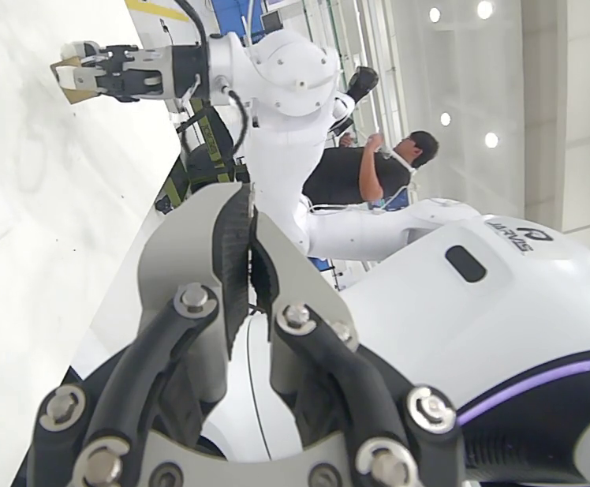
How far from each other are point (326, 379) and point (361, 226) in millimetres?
610

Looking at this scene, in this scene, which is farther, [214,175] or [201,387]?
[214,175]

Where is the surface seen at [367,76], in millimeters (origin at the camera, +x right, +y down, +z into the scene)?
(521, -1186, 2652)

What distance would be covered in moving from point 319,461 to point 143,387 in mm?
35

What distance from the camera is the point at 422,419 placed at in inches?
3.02

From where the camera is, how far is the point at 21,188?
1.042 ft

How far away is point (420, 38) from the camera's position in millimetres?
5247

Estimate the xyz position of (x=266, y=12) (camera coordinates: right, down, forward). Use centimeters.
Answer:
(-38.4, -330.5, 512.9)

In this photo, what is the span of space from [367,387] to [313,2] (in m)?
6.117

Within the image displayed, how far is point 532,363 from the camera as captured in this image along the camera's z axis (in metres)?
0.350

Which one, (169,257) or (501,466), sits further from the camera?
(501,466)

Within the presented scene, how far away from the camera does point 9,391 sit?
261 millimetres

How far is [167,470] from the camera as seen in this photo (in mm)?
63

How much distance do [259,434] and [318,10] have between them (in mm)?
5926

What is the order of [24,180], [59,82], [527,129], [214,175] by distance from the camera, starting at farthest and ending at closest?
[527,129] > [214,175] > [59,82] > [24,180]

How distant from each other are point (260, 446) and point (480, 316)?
0.842ft

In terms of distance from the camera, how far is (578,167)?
3733mm

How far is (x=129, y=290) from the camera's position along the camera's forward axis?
5.612 feet

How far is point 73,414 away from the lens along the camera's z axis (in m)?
0.071

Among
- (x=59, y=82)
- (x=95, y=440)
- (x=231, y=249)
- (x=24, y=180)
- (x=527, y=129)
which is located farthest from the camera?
(x=527, y=129)

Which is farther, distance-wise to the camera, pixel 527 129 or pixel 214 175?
pixel 527 129

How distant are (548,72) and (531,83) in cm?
22.2

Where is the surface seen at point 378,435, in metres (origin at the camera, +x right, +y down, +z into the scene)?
(0.014, 0.033, 0.069)
